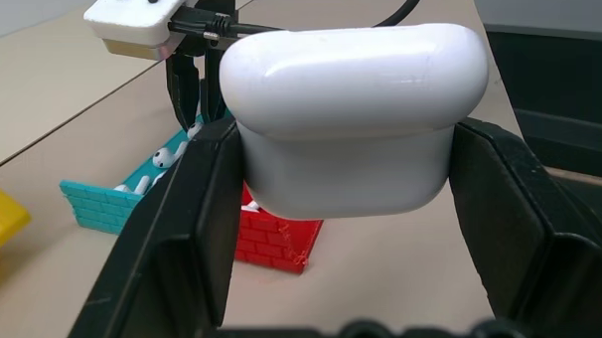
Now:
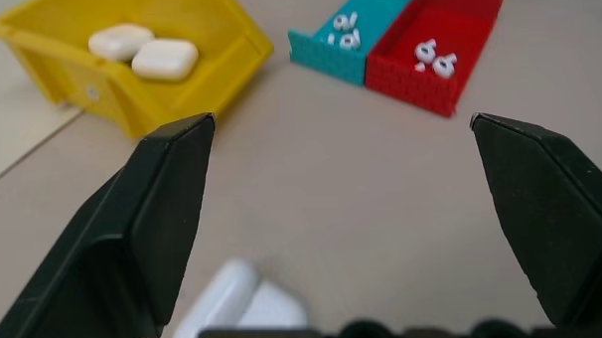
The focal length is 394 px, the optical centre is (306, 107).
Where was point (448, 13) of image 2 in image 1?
hidden
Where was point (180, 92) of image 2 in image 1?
out of view
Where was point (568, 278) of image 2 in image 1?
on the gripper
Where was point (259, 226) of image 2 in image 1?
out of view
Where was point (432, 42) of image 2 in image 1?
hidden
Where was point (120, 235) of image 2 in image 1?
on the gripper
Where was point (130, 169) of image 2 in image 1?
on the gripper
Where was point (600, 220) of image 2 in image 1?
on the gripper
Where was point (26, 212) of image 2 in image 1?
out of view
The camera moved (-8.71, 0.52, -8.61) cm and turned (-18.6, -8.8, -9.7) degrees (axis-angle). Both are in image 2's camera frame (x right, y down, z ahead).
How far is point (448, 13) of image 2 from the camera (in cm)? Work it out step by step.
In image 1: hidden, so can't triangulate
Depth by eye ≈ 37.5 cm
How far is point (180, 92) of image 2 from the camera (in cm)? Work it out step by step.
In image 1: out of view, so can't triangulate
Depth by eye ≈ 31.5 cm
